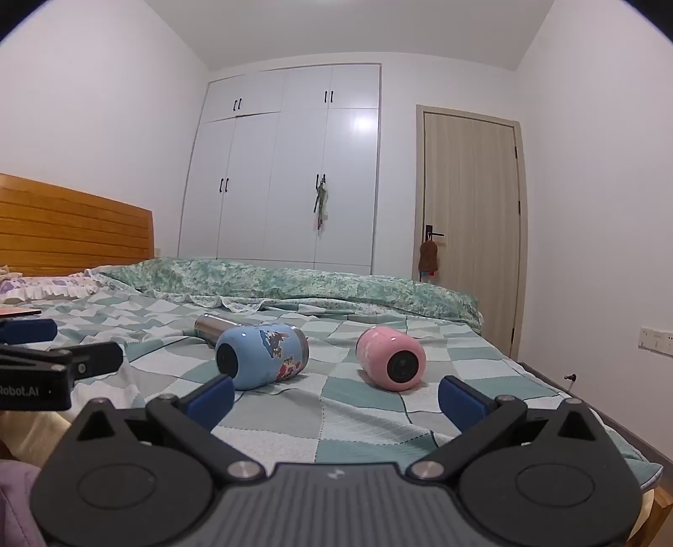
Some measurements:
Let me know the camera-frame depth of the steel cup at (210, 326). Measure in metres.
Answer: 0.58
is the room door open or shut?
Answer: Shut
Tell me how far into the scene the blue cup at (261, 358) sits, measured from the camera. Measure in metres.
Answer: 0.36
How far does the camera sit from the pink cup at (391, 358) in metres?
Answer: 0.40
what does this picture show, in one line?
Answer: A gripper's view of a bed in a white-walled bedroom, with a few cup-like containers lying on the checked bedcover.
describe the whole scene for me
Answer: A bedroom with white walls, a tall white wardrobe and a light wood door at the back. The bed has a green, grey and white checked cover, with a blue patterned cup, a pink cup and a silver metal one lying on it. Black gripper parts with blue pads are in the foreground.
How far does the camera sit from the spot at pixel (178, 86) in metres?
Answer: 2.01
